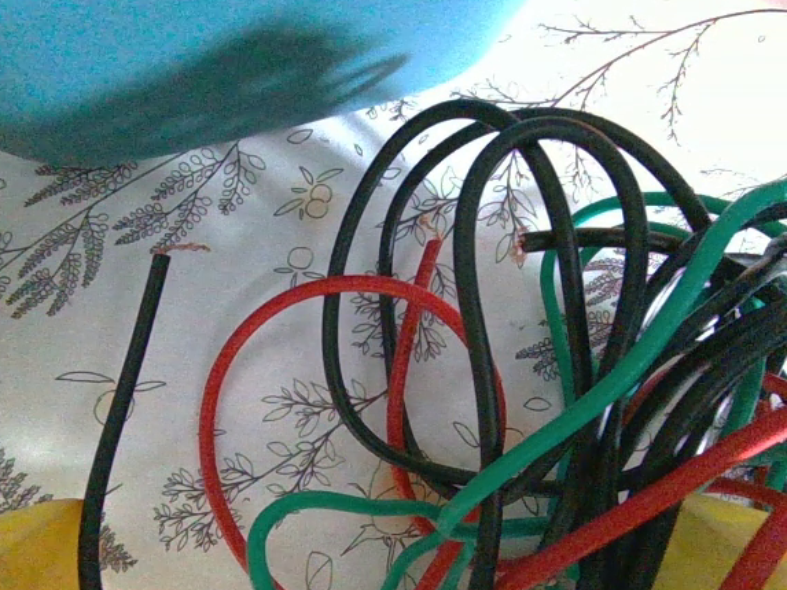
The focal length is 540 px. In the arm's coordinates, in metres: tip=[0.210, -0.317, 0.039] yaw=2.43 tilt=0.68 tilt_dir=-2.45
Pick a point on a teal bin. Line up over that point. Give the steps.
Teal bin: pixel (55, 78)
Going straight down, the gripper lands at: (349, 508)
Offset right in the image ≈ -0.048 m
Offset up in the image ≈ 0.067 m
Image right, in the arm's axes = (cos(yaw), sin(yaw)) = (cos(2.43), sin(2.43)) = (-0.757, 0.653)
Image up, in the arm's axes = (-sin(yaw), cos(yaw)) = (-0.653, -0.757)
Move = offset right × image right + offset up × image up = -0.048 × (-0.757, 0.653) + 0.067 × (-0.653, -0.757) = (-0.007, -0.082) m
Target = tip + move = (0.210, -0.317) + (-0.007, -0.082) = (0.203, -0.399) m
Length of the move = √((-0.007)² + (-0.082)²) = 0.082 m
Lined up to begin with (within 0.02 m)? 0.082 ≥ 0.02, so no
